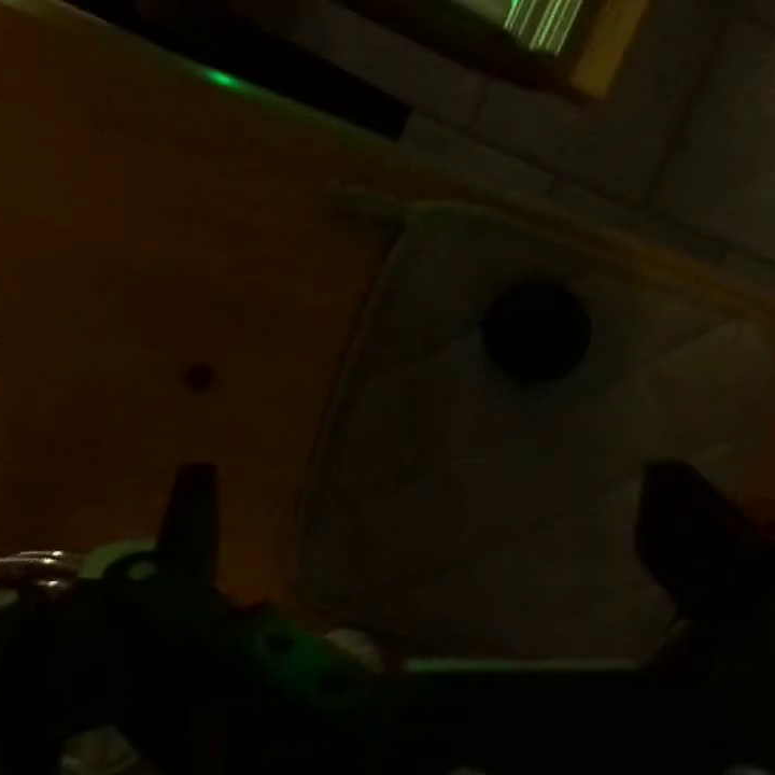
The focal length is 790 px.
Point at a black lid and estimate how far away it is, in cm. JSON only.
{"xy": [538, 330], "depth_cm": 36.7}
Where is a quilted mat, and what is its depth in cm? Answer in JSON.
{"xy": [483, 511], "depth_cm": 39.4}
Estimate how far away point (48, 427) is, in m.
0.373
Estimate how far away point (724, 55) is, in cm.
120.1
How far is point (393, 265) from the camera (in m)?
0.359
